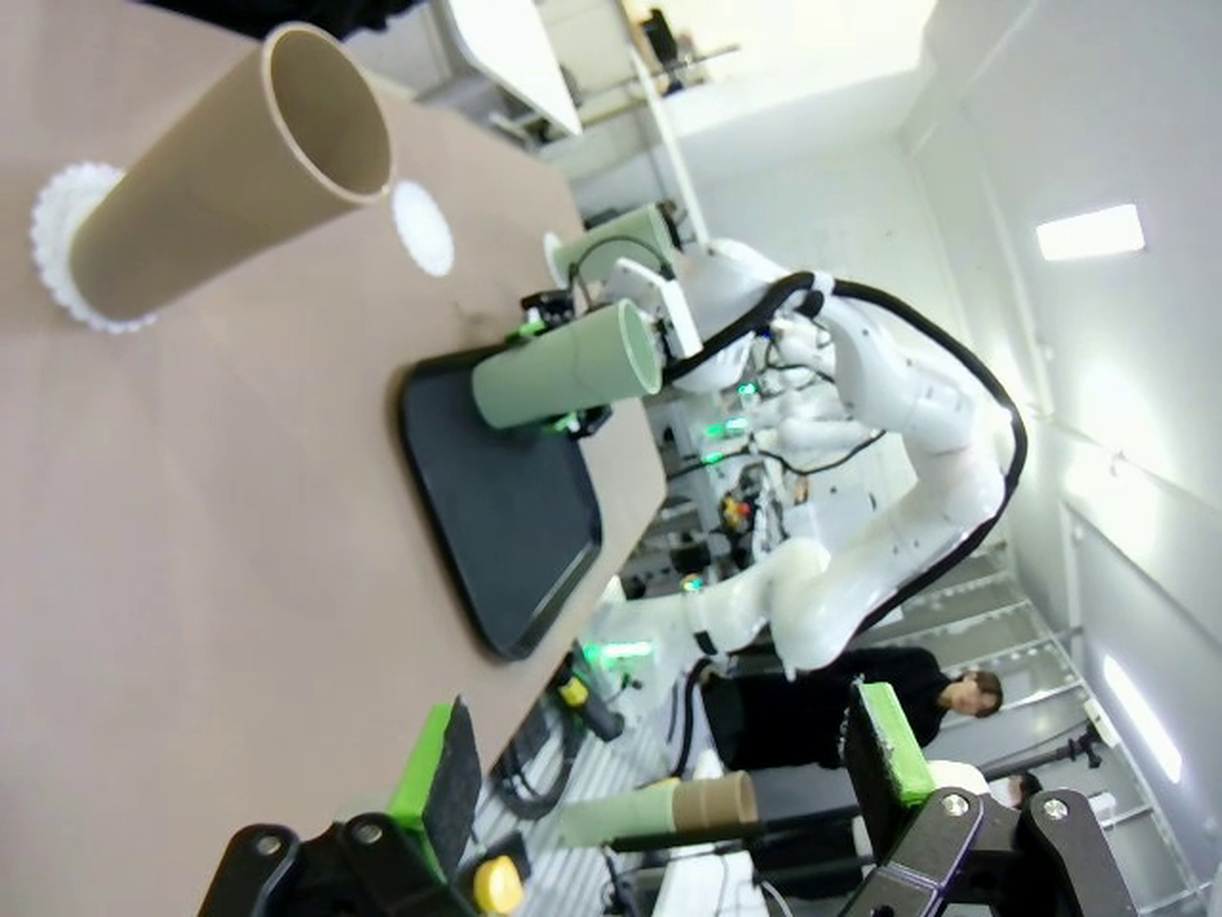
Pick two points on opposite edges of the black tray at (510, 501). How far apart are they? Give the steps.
Actual size ≈ 26.3 cm
Edges: (455, 354), (556, 616)
Size in the image = √((556 - 455)² + (616 - 354)²) = 281 px
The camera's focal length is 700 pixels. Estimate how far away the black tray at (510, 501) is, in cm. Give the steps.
Depth = focal length · actual size / size in the image = 700 · 26.3 / 281 = 65.5 cm
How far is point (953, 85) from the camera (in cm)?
335.1
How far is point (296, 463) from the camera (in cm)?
39.6
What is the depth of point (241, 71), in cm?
20.1
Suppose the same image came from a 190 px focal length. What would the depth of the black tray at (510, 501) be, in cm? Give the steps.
Depth = focal length · actual size / size in the image = 190 · 26.3 / 281 = 17.8 cm
